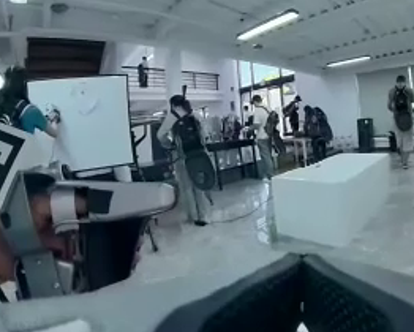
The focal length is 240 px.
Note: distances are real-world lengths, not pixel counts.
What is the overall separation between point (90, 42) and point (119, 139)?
2.60m

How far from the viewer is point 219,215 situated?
3.11 meters

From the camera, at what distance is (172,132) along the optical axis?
281.6 cm

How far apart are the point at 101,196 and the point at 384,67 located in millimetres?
5647

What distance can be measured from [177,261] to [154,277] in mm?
265

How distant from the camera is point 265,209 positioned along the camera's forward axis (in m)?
3.03

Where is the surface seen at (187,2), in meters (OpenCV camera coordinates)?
(-0.407, -2.119, 2.865)

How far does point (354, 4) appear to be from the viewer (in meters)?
2.58

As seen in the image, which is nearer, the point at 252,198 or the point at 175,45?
the point at 252,198

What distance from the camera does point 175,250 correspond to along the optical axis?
235.8cm

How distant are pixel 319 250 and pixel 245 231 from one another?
884mm

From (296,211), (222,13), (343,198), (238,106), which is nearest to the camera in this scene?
(343,198)

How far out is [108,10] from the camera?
10.278 feet

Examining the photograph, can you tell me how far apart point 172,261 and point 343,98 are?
14.276ft

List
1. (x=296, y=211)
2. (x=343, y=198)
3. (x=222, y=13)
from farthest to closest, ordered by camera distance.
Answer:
(x=222, y=13), (x=296, y=211), (x=343, y=198)

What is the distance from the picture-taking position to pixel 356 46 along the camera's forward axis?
386.3 cm

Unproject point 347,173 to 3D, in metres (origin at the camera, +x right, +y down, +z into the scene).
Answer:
(1.202, 0.090, 1.838)

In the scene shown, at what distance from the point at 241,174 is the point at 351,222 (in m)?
3.42

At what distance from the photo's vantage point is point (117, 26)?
11.451ft

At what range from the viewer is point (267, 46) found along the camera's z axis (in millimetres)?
4223

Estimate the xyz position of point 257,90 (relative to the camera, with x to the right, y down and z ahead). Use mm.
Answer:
(1014, -1630, 4958)

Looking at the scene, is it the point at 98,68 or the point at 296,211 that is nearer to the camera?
the point at 296,211
